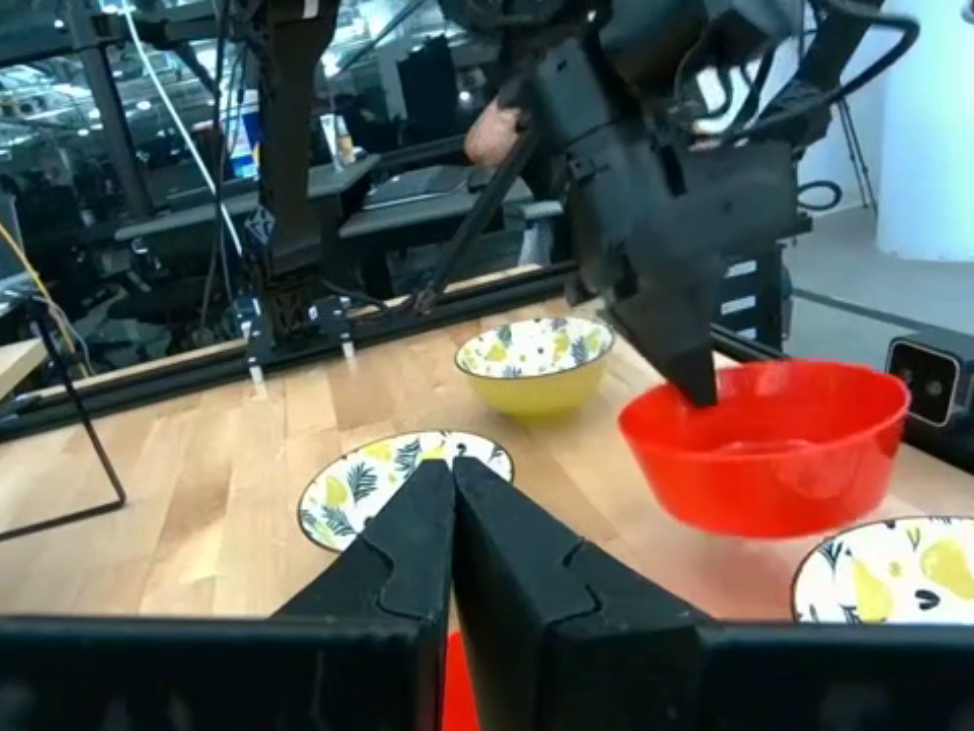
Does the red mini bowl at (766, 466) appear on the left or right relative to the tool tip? right
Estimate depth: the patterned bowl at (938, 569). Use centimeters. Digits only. 24.8
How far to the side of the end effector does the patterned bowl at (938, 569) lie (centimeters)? right by 19.9
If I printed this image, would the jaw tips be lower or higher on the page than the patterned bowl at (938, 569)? Higher
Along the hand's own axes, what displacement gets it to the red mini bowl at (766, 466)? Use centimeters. right by 13.5, then down by 6.5, then forward by 12.9
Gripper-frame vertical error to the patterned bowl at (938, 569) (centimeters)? down by 10.0
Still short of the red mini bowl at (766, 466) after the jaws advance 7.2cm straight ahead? Yes
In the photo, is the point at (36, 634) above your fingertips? No
